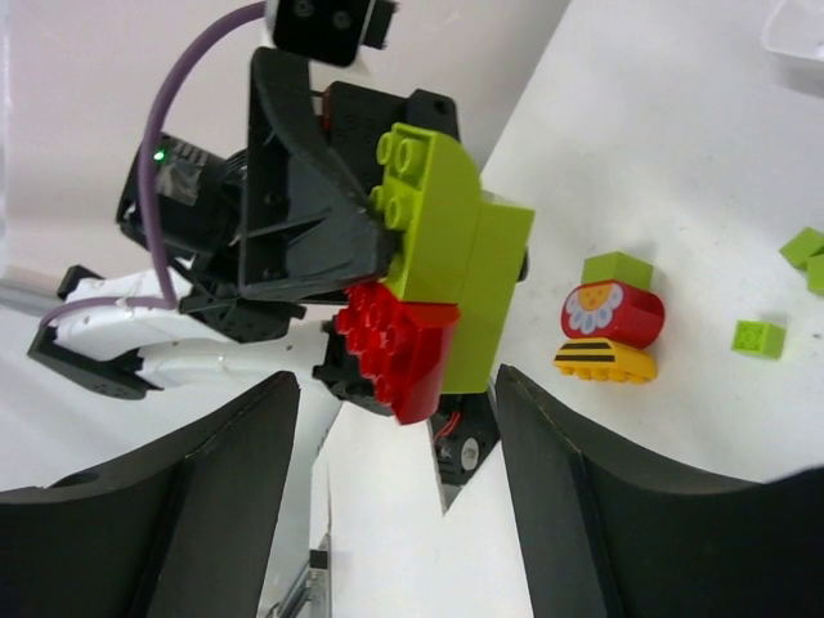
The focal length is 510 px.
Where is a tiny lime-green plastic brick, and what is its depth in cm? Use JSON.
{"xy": [756, 337], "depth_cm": 24.2}
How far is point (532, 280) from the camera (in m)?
0.471
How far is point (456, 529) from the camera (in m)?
0.475
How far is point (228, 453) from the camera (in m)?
0.095
